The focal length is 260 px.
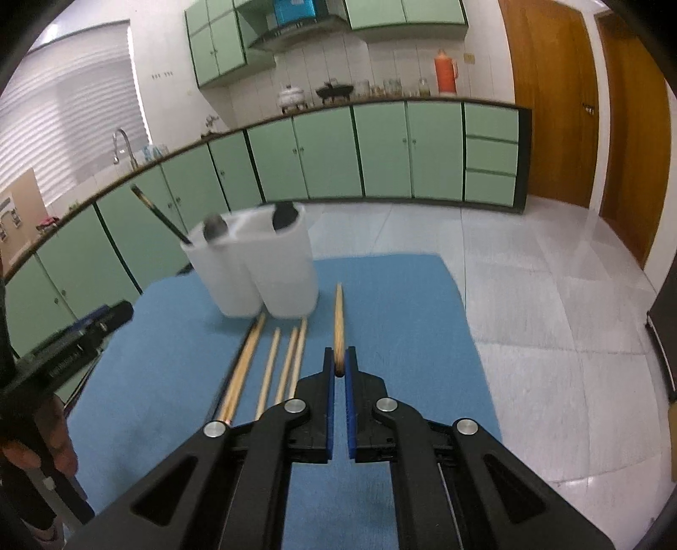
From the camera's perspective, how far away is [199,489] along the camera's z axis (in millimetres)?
41

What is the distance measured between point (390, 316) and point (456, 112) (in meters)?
1.588

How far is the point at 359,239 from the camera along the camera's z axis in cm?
147.6

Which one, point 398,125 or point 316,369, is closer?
point 316,369

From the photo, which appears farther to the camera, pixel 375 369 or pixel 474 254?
pixel 474 254

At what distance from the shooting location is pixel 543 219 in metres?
1.390

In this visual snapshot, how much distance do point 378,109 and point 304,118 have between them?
555mm

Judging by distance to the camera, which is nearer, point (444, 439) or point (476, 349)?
point (444, 439)

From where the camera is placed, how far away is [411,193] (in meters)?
1.711

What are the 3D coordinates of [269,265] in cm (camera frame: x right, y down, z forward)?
(-7.2, -2.4, 26.3)

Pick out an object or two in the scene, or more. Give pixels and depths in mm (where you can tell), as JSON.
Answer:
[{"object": "blue mat", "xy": [402, 296], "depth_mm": 322}, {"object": "white twin holder", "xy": [262, 275], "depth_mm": 276}, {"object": "pale wooden chopstick", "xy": [339, 309]}, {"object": "loose chopsticks", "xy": [271, 364], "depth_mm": 266}]

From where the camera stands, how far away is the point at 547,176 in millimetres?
1569

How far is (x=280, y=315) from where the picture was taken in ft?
1.050

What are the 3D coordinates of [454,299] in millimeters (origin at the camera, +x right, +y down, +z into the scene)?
(144, 14, 302)

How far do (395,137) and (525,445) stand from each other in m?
1.754

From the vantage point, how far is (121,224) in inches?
40.31

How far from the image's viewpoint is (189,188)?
56.04 inches

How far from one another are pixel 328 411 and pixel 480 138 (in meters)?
1.779
